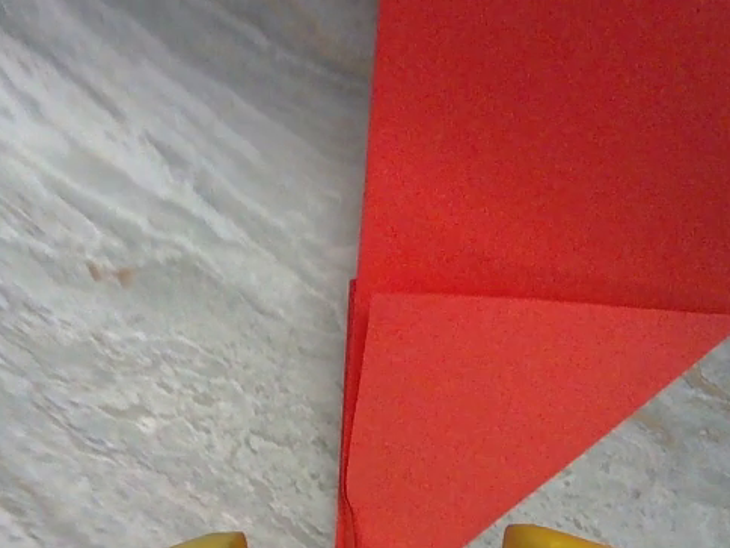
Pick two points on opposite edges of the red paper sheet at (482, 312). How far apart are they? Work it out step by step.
Real size ≈ 9.2 cm
Opposite edges: (350, 299), (725, 336)
Size in pixels = √((725 - 350)² + (336 - 299)²) = 377 px
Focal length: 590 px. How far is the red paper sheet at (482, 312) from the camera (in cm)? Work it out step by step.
Depth = focal length · real size / size in pixels = 590 · 9.2 / 377 = 14.4 cm
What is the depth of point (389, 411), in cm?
14.7
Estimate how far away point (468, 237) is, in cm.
14.4
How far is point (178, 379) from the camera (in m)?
0.150
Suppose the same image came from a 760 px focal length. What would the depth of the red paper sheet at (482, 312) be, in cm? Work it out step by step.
Depth = focal length · real size / size in pixels = 760 · 9.2 / 377 = 18.5 cm
